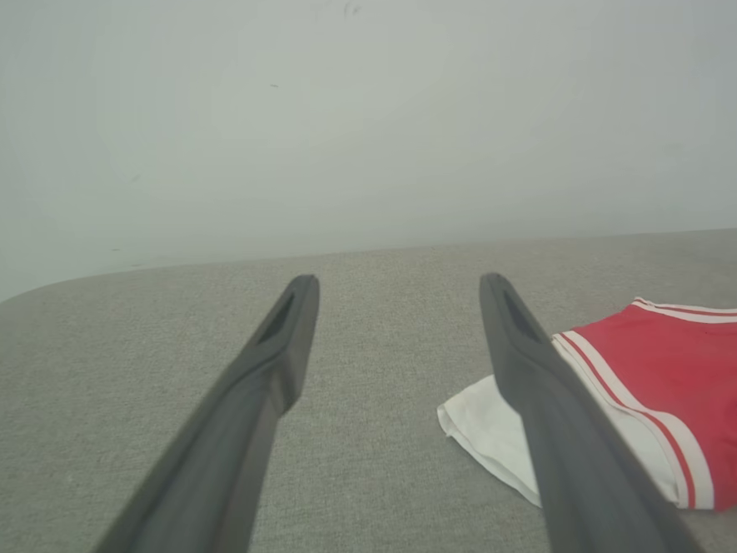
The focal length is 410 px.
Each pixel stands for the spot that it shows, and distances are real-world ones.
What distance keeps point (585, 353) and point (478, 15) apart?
463mm

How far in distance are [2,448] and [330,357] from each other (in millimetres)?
203

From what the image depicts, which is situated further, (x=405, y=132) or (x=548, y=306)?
(x=405, y=132)

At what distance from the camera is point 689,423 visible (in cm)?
21.5

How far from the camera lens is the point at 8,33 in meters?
0.490

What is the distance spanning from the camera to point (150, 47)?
508mm

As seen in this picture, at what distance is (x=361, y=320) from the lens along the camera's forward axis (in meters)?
0.343

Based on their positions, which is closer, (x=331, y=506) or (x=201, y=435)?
(x=201, y=435)

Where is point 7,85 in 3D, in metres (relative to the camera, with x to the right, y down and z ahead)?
(-0.446, -0.236, 0.518)

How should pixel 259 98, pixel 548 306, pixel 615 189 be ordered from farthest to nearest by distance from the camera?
pixel 615 189, pixel 259 98, pixel 548 306

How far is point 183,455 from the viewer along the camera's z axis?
6.5 centimetres

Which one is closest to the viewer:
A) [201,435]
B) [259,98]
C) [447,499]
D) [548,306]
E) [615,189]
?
[201,435]

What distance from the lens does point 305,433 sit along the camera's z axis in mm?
252

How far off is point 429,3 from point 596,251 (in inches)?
14.80

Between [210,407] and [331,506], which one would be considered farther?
[331,506]

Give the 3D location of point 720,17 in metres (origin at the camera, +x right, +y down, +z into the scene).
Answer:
(0.529, -0.391, 0.522)

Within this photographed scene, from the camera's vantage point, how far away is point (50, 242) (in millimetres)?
632

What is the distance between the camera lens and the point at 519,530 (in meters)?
0.197

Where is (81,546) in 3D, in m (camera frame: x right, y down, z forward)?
(-0.138, 0.130, 0.208)

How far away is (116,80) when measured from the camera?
525 millimetres

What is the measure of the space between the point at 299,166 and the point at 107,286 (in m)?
0.284

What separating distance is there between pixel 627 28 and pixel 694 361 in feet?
1.674

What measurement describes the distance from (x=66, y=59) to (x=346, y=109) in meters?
0.343
